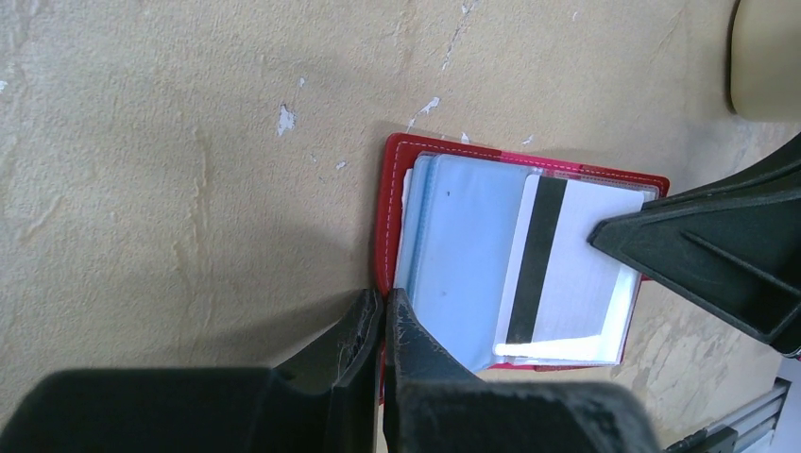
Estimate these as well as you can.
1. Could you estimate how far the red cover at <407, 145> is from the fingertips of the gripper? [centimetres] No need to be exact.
Around 6 centimetres to the red cover at <407, 145>.
